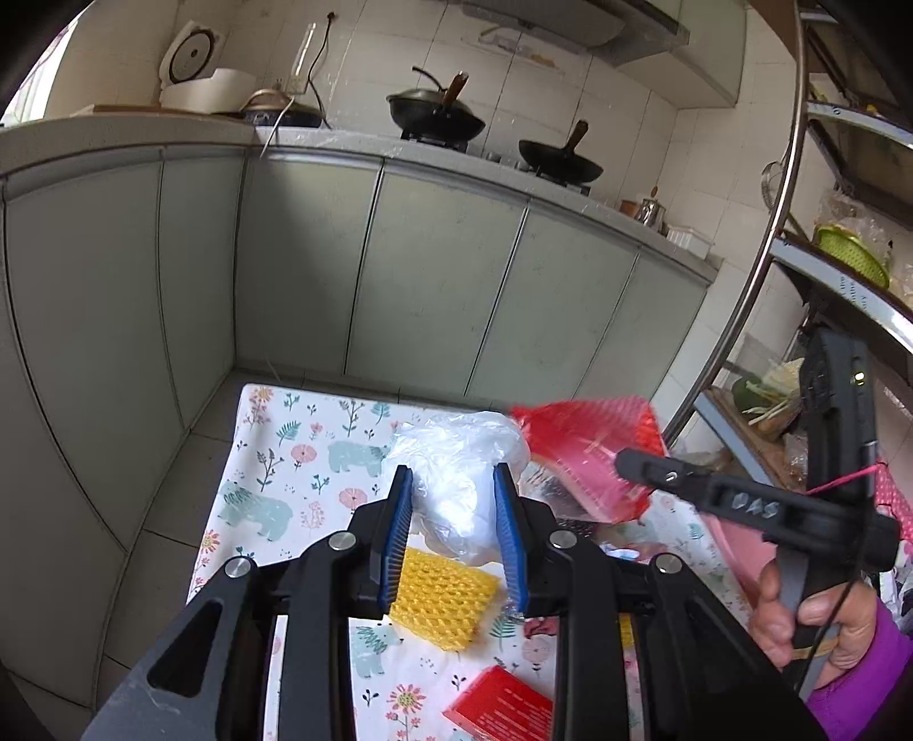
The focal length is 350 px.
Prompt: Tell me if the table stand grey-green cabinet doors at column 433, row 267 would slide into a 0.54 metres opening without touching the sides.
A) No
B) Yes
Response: B

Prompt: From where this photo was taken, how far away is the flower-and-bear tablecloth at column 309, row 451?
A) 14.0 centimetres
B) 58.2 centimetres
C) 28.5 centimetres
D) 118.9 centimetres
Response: C

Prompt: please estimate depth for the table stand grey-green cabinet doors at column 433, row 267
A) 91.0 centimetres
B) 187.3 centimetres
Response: A

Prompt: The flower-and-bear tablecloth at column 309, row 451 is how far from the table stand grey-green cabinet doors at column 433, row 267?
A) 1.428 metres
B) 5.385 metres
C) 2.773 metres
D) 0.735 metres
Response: D

